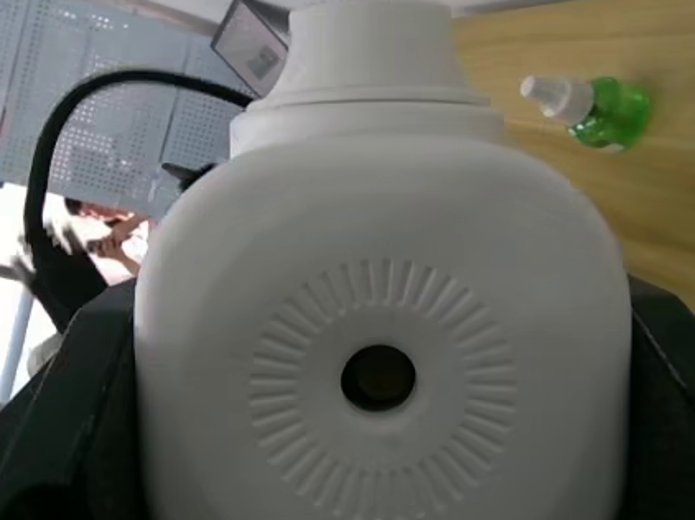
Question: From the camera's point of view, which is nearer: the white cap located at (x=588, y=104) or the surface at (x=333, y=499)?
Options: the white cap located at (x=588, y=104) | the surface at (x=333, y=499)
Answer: the surface at (x=333, y=499)

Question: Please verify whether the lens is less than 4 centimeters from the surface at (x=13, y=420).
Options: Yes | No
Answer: No

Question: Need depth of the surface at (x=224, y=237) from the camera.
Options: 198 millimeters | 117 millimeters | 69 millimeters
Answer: 69 millimeters

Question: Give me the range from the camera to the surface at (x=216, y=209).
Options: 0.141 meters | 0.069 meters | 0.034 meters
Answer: 0.069 meters

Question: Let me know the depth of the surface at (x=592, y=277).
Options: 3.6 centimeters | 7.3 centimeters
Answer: 7.3 centimeters

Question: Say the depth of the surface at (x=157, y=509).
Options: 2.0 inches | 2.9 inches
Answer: 2.9 inches

